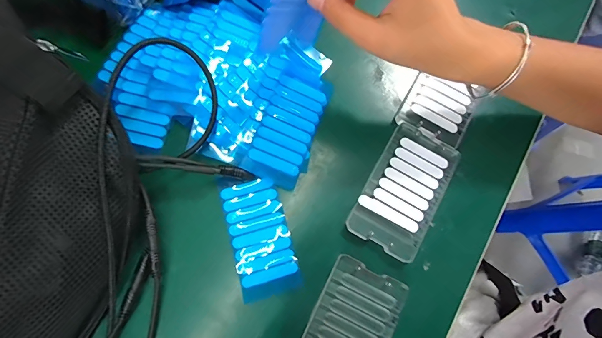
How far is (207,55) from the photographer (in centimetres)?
32.9

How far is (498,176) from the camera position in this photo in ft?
1.083

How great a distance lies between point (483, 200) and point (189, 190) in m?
0.284

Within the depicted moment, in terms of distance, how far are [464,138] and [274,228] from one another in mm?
218

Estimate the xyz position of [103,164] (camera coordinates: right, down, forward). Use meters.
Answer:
(-0.157, -0.003, 0.259)

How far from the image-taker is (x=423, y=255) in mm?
315

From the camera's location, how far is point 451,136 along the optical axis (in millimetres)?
333

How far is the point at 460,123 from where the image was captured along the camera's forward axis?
0.337 metres

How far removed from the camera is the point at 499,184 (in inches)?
12.83

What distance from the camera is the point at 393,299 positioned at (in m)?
0.292

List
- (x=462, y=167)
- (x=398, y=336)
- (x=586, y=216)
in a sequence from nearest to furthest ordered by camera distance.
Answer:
(x=398, y=336), (x=462, y=167), (x=586, y=216)

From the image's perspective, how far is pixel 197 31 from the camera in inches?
13.06

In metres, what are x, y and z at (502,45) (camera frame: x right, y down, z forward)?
(0.149, -0.092, 0.244)

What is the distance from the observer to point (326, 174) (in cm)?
32.5

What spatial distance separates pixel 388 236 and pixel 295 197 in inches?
3.73

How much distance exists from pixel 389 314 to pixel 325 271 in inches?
2.59

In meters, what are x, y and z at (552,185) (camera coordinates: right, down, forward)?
(0.817, 0.053, 1.070)

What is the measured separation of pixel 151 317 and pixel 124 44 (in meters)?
0.268

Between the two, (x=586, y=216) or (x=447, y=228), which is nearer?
(x=447, y=228)

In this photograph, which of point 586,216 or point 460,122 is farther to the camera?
point 586,216

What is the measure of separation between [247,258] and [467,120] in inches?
10.29

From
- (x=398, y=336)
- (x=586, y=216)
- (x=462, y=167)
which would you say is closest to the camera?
(x=398, y=336)
